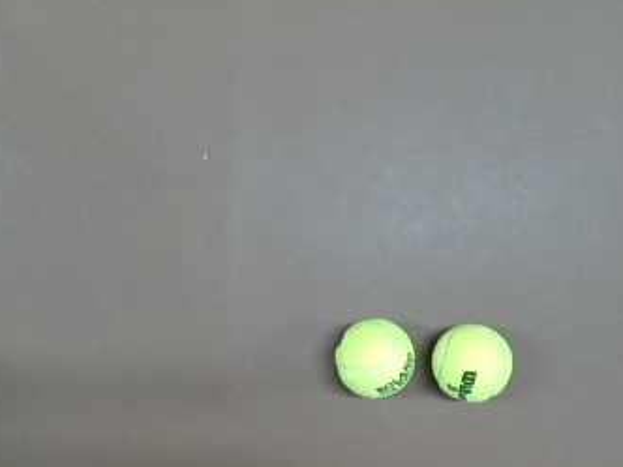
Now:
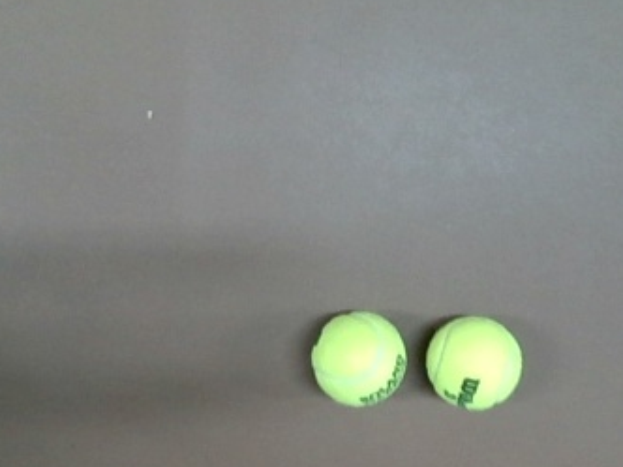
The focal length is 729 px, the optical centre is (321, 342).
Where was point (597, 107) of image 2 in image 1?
[569, 156]
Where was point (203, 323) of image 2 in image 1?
[243, 330]
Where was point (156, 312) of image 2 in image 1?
[204, 320]
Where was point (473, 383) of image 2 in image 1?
[471, 375]
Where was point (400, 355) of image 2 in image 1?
[410, 353]
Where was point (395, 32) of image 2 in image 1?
[404, 95]
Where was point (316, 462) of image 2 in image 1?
[336, 453]
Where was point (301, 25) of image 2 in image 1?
[329, 89]
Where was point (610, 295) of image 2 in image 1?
[585, 310]
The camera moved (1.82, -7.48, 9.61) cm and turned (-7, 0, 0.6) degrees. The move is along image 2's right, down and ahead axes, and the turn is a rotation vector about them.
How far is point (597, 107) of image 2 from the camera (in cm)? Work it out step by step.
Same point in image 1: (569, 156)
Lens distortion: small
Corrected for the turn = (569, 156) rotated by (7, 0, -0.6) degrees = (576, 55)
Parallax in y = 55 - 107 = -52 px
Pixels from centre = 55 - 342 = -287 px
Depth = (focal length * move down - pixels from centre * move ahead) / parallax = (729 * (-7.48) - (-287) * 9.61) / (-52) = (-5452.92 - (-2758.07)) / (-52) = -2694.85 / (-52) = 51.8 cm
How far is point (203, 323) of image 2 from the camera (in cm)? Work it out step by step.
Same point in image 1: (243, 330)
Lens distortion: small
Corrected for the turn = (243, 330) rotated by (7, 0, -0.6) degrees = (242, 241)
Parallax in y = 241 - 323 = -82 px
Pixels from centre = 241 - 342 = -101 px
Depth = (focal length * move down - pixels from centre * move ahead) / parallax = (729 * (-7.48) - (-101) * 9.61) / (-82) = (-5452.92 - (-970.61)) / (-82) = -4482.31 / (-82) = 54.7 cm
